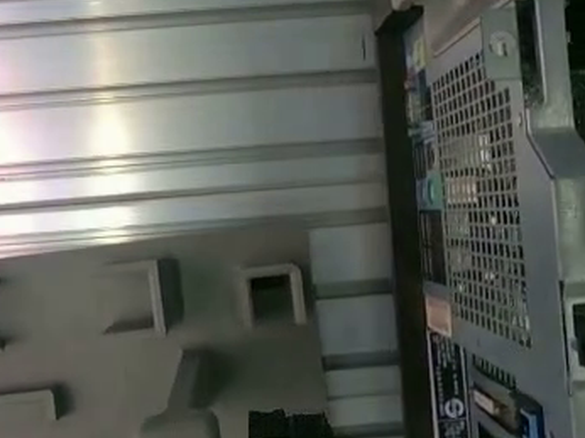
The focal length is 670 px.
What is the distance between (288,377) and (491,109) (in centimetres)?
18.8

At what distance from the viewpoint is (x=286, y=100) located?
0.373 m

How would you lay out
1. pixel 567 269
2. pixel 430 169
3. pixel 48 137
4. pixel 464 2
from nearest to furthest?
pixel 567 269 → pixel 464 2 → pixel 430 169 → pixel 48 137

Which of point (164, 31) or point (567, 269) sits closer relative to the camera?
point (567, 269)

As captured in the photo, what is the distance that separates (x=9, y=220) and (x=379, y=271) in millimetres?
207

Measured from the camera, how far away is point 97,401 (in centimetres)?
35.8

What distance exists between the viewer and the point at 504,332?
0.859 feet

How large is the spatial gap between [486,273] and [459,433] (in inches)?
5.02

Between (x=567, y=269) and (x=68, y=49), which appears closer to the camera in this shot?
(x=567, y=269)

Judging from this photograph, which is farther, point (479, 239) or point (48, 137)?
point (48, 137)

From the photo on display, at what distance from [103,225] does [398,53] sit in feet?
0.608

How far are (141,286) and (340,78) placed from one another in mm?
159

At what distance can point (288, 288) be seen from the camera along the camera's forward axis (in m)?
0.357

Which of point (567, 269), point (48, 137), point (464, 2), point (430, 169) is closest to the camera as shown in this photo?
point (567, 269)

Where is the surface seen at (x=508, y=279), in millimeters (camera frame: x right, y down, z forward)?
(79, 22, 254)

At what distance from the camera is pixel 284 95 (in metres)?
0.373

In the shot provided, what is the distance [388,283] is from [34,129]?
21.4 cm

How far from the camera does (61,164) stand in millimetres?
364

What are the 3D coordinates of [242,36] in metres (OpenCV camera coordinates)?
(-0.028, -0.102, 0.370)

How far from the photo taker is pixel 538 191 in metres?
0.223

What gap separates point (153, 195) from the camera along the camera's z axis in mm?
368

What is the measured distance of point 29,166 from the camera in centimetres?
36.2

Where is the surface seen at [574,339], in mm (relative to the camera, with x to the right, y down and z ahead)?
(87, 37, 215)
